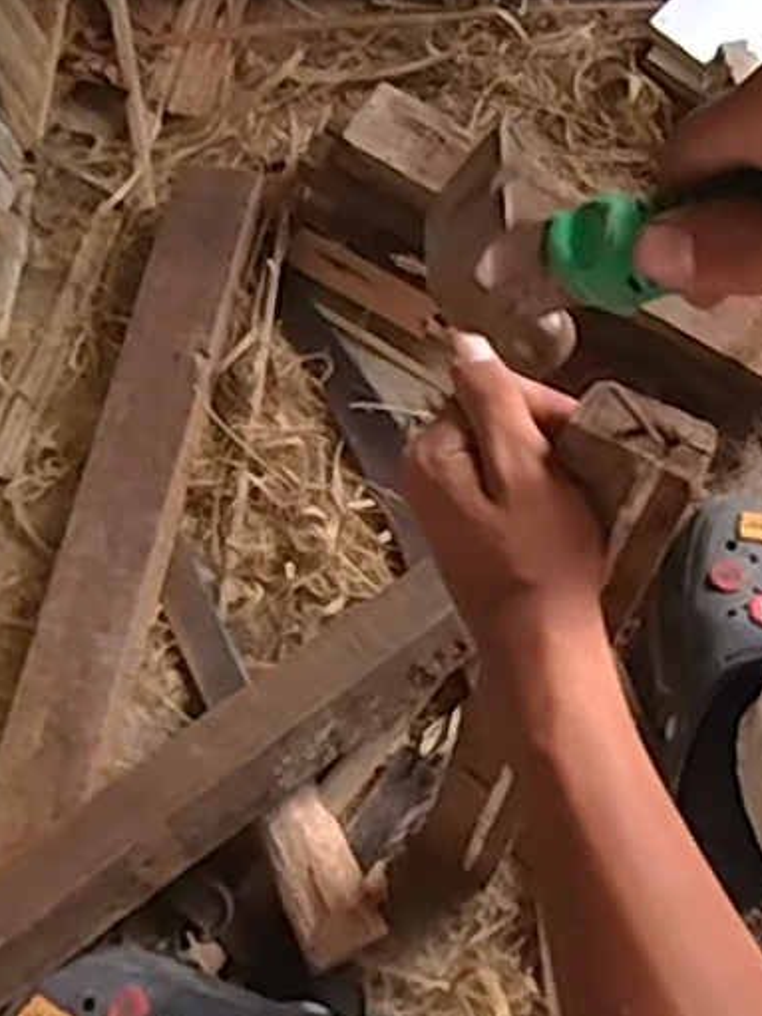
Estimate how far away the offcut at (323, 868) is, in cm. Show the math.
Opposite edges: (283, 801), (355, 958)
True size: about 10.4 cm
Size in pixels = sqrt((355 - 283)^2 + (958 - 801)^2) = 173 px
Focal length: about 1180 px
Depth = focal length * true size / size in pixels = 1180 * 10.4 / 173 = 70.9 cm
